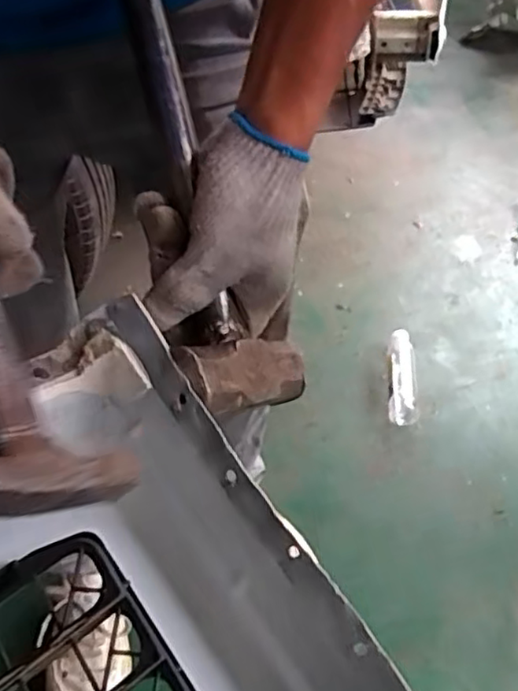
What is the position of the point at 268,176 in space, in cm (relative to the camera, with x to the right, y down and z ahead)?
(0.6, -9.4, 34.2)

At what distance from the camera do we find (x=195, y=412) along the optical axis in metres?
0.32

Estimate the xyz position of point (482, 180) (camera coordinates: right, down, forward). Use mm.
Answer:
(629, -463, 1704)

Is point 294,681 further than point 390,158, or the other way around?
point 390,158

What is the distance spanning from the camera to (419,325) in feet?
4.21

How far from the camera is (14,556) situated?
33.9 cm

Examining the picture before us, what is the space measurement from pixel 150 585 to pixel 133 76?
37.5 cm

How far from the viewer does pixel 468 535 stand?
96.1 centimetres

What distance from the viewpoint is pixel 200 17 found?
1.532 feet

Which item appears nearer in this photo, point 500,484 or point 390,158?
point 500,484

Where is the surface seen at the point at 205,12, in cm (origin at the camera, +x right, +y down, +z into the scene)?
(-3.9, -25.1, 46.7)

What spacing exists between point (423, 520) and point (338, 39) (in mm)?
809

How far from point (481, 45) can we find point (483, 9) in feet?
0.49

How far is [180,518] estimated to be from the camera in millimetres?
328

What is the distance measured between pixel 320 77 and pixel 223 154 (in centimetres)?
7.1

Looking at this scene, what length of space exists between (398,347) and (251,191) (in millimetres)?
901

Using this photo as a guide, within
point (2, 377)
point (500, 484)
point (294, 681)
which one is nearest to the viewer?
point (2, 377)

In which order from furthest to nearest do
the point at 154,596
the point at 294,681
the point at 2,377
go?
the point at 154,596
the point at 294,681
the point at 2,377

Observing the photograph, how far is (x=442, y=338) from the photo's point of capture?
1256 millimetres

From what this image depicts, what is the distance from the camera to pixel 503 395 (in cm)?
114.7

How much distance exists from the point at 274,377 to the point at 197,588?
0.12m

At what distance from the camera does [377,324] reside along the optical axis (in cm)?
127.7

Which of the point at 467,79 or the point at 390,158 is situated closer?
the point at 390,158
